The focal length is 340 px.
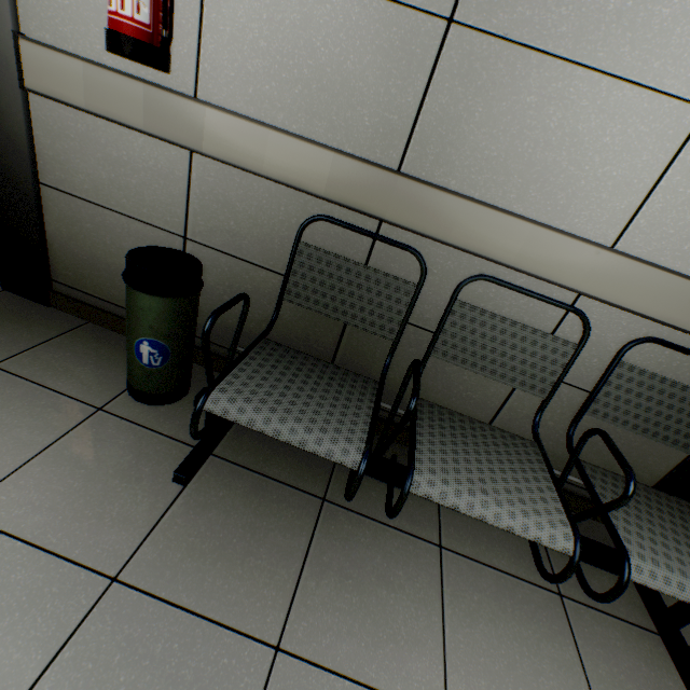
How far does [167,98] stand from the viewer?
50.2 inches

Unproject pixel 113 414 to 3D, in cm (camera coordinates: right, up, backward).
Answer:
(-96, -29, -143)

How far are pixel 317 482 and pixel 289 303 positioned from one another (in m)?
0.80

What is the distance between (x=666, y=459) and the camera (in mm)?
1557

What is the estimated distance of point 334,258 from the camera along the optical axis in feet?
4.51

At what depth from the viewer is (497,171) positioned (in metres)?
1.21

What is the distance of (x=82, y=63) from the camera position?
1280 mm

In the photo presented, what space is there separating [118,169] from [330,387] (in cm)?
132

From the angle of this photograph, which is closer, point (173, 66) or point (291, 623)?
point (291, 623)

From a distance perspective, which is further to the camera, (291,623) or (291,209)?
(291,209)

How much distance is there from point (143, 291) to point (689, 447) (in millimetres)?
2196

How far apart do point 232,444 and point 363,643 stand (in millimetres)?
845

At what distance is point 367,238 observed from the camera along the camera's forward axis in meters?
1.40

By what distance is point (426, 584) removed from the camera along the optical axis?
123 centimetres

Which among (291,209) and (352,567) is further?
(291,209)

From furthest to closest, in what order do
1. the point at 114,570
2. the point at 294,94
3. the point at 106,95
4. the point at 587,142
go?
the point at 106,95
the point at 294,94
the point at 587,142
the point at 114,570

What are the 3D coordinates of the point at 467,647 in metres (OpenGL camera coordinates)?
(0.39, -0.97, -1.11)

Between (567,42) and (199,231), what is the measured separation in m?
1.46

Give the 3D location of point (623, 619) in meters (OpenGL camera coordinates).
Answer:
(1.09, -1.08, -1.35)

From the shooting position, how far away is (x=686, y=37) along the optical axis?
974mm

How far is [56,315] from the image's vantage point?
1842 mm

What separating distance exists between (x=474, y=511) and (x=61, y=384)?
66.7 inches

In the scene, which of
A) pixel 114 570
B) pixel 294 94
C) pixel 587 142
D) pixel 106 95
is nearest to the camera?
pixel 114 570
